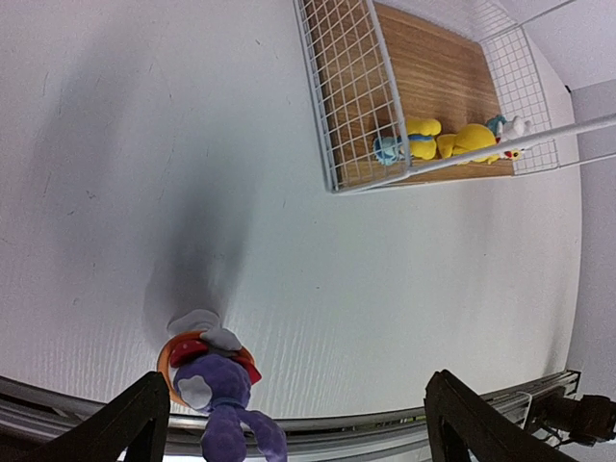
A rangefinder aimed at the yellow toy at (x=422, y=130) accidentally measured the purple bunny at (x=213, y=384) instead. Is the resulting reading for the yellow toy at (x=422, y=130) too low or too high? Answer: too low
At a constant speed, which of the purple ear at (x=270, y=437) or the yellow toy at (x=422, y=130) would the camera reach sooner if heading straight for it? Answer: the purple ear
From this camera angle, which side of the purple ear at (x=270, y=437) should you avoid searching to find the yellow toy at (x=422, y=130): right or left? Answer: left
If every pixel's x is replaced by image width minus x, does the purple bunny at (x=213, y=384) then sit to the right or left of the yellow toy at (x=422, y=130)? Answer: right
